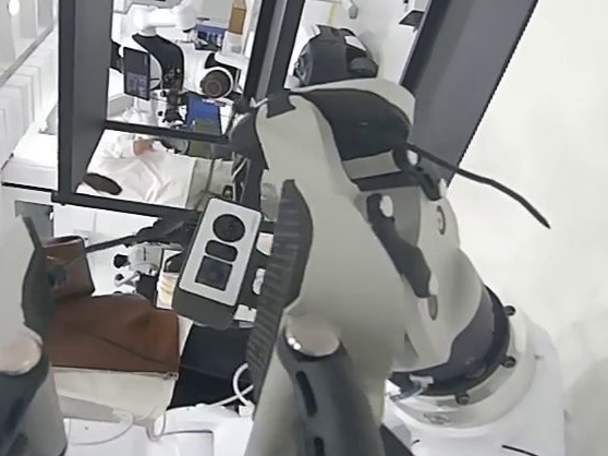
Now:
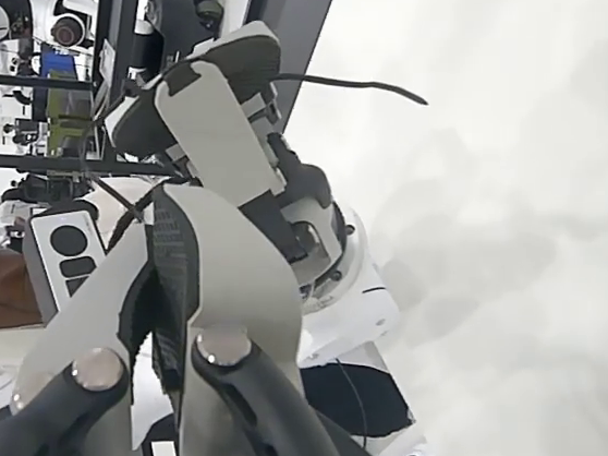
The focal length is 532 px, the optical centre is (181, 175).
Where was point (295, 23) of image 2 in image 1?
[456, 92]
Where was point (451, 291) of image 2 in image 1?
out of view
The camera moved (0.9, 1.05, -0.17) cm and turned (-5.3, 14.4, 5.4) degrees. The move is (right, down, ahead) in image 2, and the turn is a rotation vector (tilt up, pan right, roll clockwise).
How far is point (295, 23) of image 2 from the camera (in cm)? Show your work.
In image 1: (456, 92)
Lens distortion: small
Corrected for the turn = (456, 92) rotated by (5.3, -14.4, -5.4) degrees = (297, 32)
Disparity in y = 32 − 23 = 9 px, too small to triangulate
Estimated depth ≈ 88.3 cm
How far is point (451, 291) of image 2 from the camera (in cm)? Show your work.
In image 1: out of view, so can't triangulate
Estimated depth ≈ 33.8 cm
